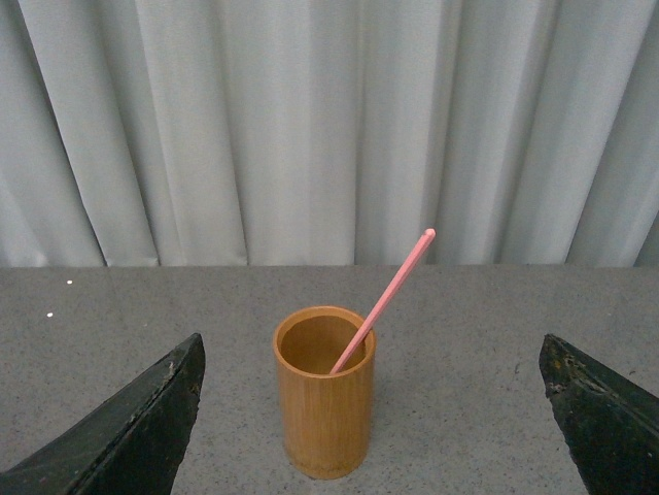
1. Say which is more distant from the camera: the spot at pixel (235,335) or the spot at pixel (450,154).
the spot at pixel (450,154)
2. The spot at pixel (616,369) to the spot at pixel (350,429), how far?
34 cm
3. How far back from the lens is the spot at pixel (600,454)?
8 cm
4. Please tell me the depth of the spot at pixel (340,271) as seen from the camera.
63 cm
